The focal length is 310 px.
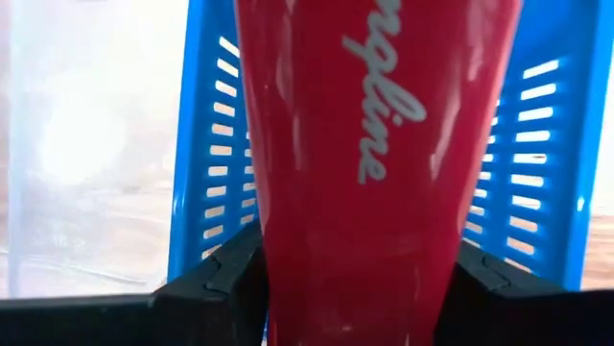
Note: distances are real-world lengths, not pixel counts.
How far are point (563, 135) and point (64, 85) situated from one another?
22.1 centimetres

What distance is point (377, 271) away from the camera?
60 millimetres

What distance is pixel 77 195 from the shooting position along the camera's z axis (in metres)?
0.163

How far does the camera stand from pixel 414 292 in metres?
0.062

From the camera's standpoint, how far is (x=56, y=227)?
0.542ft

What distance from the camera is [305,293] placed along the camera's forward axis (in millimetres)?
64

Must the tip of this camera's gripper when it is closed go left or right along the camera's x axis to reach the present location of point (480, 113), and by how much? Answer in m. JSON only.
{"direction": "right", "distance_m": 0.017}

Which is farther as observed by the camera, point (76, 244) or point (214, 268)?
point (76, 244)

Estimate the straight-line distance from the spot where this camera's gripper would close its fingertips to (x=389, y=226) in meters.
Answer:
0.052

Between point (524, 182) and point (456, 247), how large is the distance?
2.66 inches

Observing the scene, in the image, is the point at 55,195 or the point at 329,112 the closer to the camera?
the point at 329,112

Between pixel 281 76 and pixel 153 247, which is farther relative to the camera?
pixel 153 247

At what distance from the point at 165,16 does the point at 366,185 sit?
0.503 ft

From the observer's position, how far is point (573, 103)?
9.2 centimetres

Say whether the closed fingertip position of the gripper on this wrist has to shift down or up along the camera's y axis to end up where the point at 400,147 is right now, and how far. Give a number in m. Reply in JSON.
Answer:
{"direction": "up", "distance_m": 0.023}

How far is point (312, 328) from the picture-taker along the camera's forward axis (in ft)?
0.218

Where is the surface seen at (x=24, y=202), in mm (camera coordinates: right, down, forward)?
(-156, 16, 166)

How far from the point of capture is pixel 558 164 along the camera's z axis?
0.095 m

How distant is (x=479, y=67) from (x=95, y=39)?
0.606ft

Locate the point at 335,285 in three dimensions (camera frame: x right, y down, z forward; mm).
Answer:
(4, 23, 62)

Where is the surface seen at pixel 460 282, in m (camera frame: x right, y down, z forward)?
(0.032, 0.024, 0.068)

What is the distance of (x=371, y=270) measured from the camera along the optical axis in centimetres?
6.0

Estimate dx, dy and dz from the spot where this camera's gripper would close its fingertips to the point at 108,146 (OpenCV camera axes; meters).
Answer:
(-0.117, -0.032, 0.052)

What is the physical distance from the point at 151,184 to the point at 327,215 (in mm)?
133

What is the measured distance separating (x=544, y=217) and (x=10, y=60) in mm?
254
